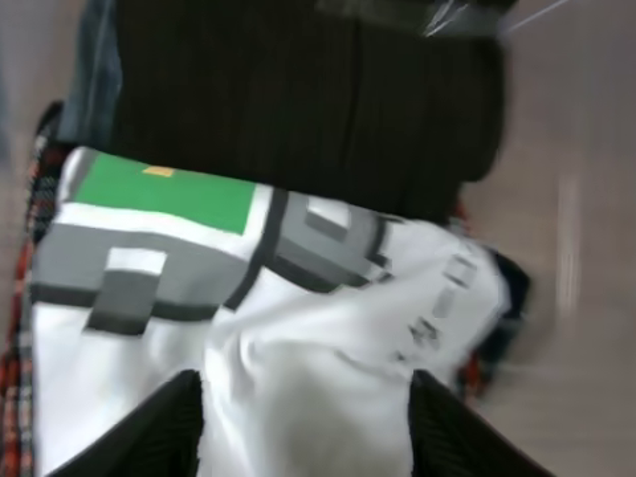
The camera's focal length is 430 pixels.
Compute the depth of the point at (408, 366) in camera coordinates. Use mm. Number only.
140

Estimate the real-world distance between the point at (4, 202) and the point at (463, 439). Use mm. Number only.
246

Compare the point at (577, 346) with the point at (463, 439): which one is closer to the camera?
point at (463, 439)

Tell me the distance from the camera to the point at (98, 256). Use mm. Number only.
120

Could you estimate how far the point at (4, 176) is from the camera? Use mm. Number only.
220

